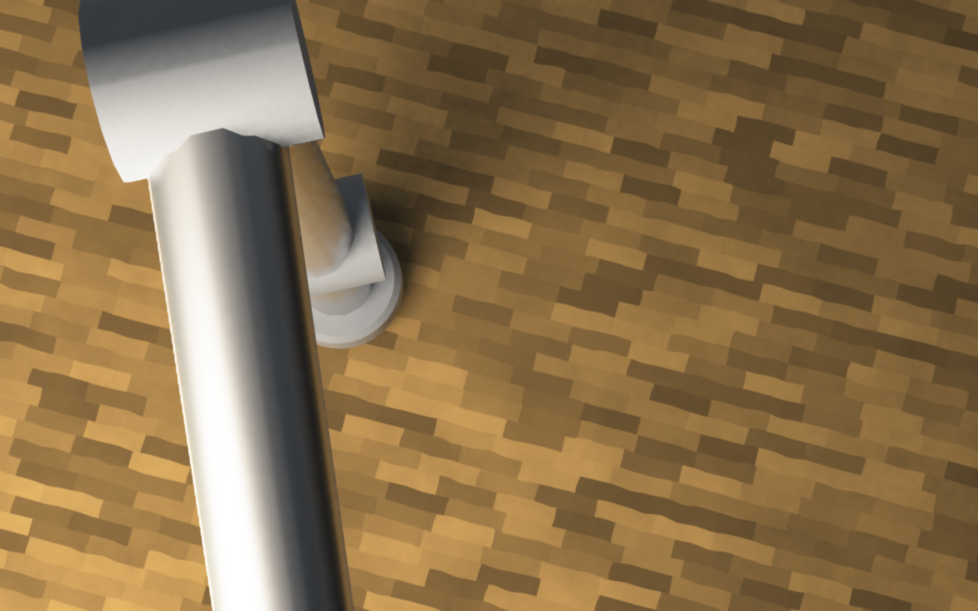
Q1. How far is it from pixel column 759, row 453 over to pixel column 740, row 10 in cm? Reply in plain English.
A1. Estimated: 28.7 cm.

Q2. How far is it from pixel column 520, row 292 over to pixel column 212, row 115 in cm? Reply in plain English.
A2. Estimated: 62.6 cm.

Q3. How far is it from pixel column 221, row 24 over to pixel column 1, row 144 in cm? Reply in plain English.
A3. Estimated: 67.5 cm.

Q4. Pixel column 221, row 24 nearer to the lens than pixel column 740, row 10? Return a boolean.
A4. true

